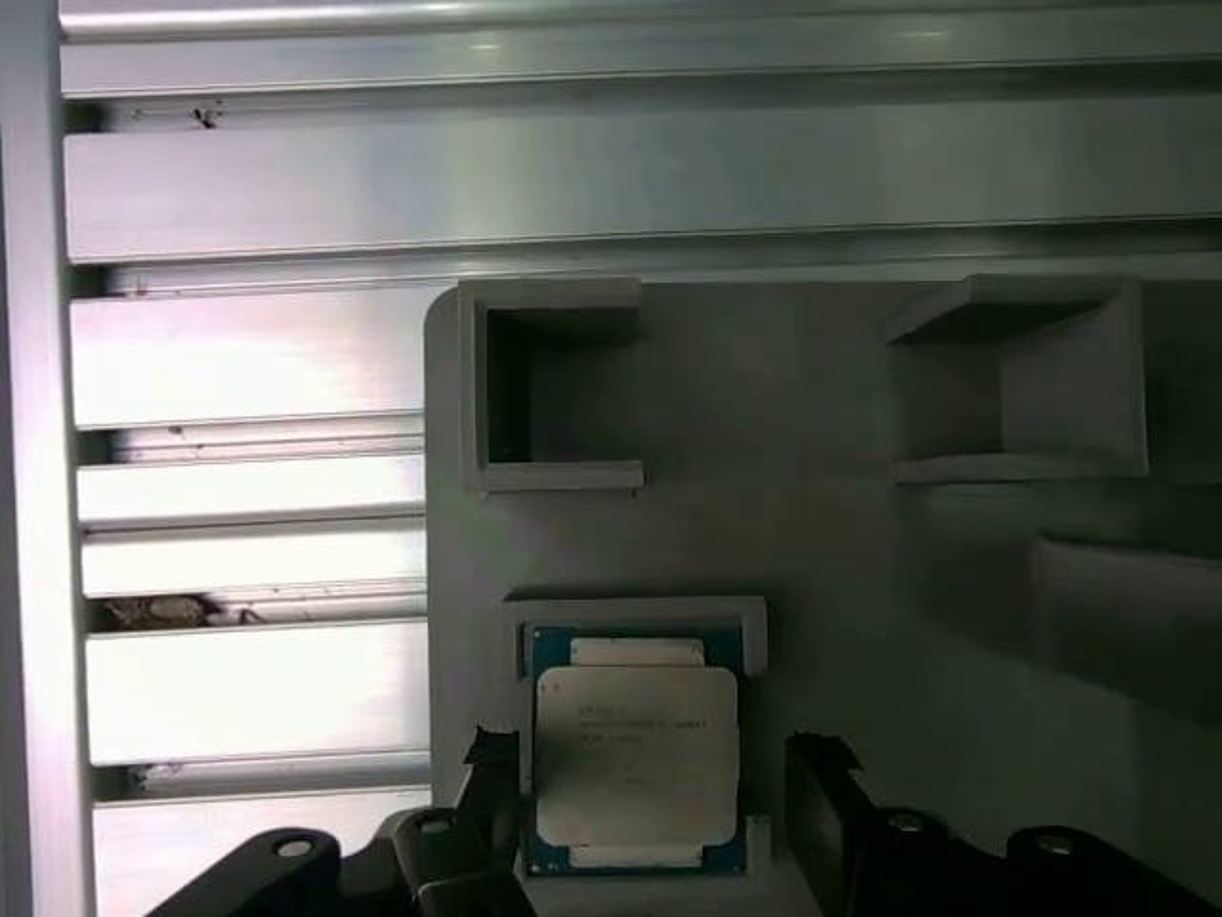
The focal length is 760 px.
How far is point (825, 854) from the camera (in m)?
0.124
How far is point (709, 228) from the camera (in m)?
0.184
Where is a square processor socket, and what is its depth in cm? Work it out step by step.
Pixel: (634, 740)
Endpoints: (535, 766), (737, 766)
Size in the image = 737 - 535 = 202 px
True size: about 4.3 cm
Distance from the camera = focal length * true size / size in the image = 760 * 4.3 / 202 = 16.2 cm
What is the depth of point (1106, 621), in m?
0.156
